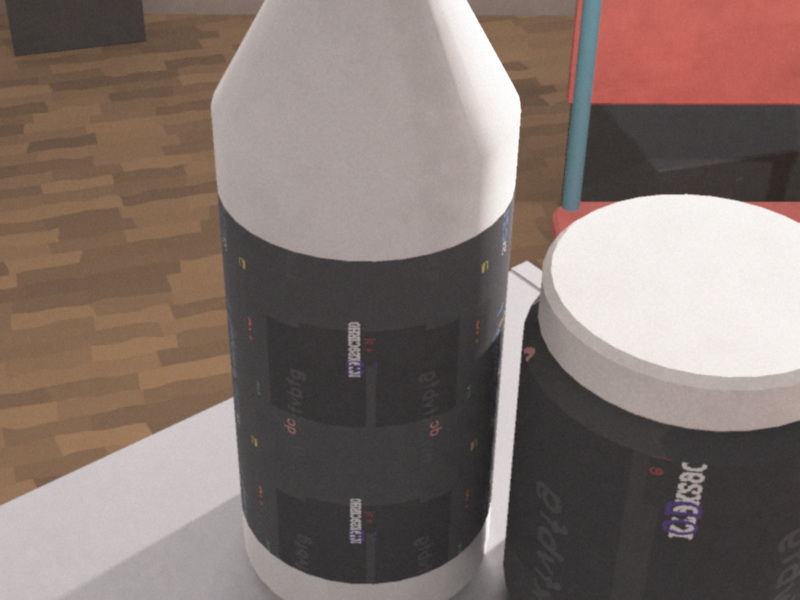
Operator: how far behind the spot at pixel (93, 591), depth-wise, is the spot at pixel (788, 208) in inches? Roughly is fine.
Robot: 70
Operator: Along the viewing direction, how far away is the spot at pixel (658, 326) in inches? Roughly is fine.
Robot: 11
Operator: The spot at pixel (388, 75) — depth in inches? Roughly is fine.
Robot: 11
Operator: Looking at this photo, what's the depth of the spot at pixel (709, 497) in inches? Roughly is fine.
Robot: 12
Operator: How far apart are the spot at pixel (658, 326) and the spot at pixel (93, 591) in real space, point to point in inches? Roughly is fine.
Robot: 7
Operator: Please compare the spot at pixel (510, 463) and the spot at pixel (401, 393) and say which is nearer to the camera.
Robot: spot at pixel (401, 393)
